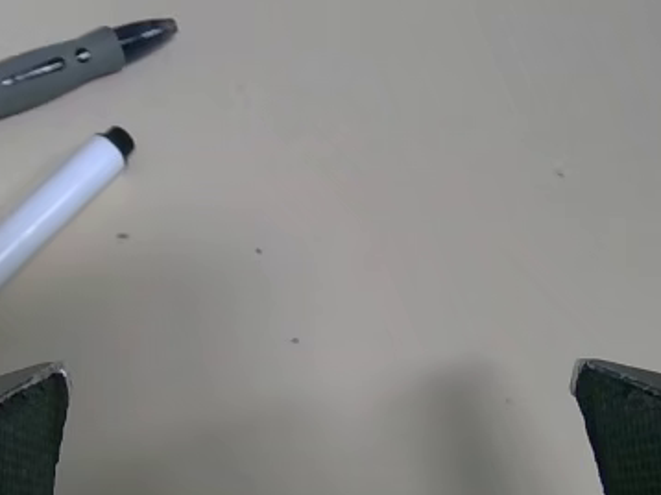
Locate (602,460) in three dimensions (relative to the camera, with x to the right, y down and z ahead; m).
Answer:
(0.035, 0.028, 0.095)

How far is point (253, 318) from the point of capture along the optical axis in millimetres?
137

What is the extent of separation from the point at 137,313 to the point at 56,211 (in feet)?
0.101

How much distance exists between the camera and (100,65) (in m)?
0.178

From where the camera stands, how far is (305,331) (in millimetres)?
136

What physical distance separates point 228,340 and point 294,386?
16 millimetres

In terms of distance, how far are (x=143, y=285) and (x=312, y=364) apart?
0.039 m

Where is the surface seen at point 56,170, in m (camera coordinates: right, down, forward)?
(-0.059, -0.017, 0.154)

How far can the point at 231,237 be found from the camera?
15.1 centimetres

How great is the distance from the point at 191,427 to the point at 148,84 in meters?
0.094

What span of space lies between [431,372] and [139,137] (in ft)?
0.285

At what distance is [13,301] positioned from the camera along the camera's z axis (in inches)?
5.51

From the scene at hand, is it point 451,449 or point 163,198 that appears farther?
point 163,198

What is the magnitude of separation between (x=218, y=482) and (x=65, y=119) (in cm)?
10.0

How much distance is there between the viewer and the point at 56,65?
0.173 metres

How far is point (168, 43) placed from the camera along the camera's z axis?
0.616 feet

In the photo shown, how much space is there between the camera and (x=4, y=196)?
6.17 inches

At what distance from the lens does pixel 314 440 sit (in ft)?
0.400

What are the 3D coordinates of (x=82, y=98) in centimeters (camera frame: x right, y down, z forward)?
(-6.0, -3.6, 17.5)
